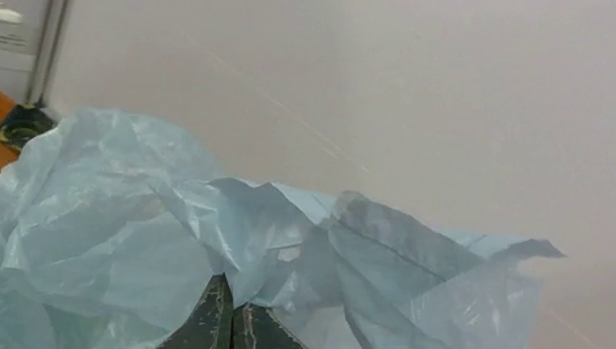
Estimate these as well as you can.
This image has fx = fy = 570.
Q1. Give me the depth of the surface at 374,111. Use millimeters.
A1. 666mm

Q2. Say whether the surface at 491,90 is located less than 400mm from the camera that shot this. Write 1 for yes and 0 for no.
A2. 0

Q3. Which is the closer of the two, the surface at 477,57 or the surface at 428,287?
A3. the surface at 428,287

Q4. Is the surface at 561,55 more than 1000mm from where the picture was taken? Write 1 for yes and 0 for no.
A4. 0

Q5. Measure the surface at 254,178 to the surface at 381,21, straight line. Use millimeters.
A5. 253mm

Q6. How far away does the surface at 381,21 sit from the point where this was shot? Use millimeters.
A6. 646mm

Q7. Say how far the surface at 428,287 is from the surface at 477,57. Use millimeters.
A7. 492mm

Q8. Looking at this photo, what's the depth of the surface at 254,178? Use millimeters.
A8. 760mm

